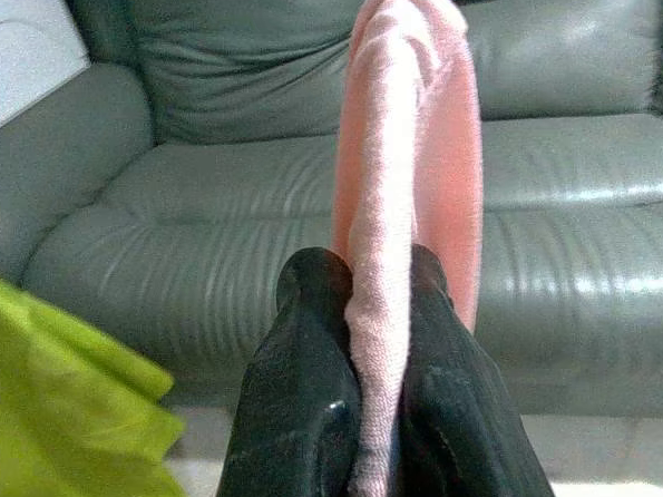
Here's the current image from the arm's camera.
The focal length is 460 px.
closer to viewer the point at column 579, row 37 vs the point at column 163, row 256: the point at column 163, row 256
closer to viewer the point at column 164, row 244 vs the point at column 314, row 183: the point at column 164, row 244
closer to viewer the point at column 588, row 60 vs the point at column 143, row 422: the point at column 143, row 422
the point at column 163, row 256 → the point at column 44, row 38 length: 52.2 cm
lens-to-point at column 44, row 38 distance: 80.9 cm
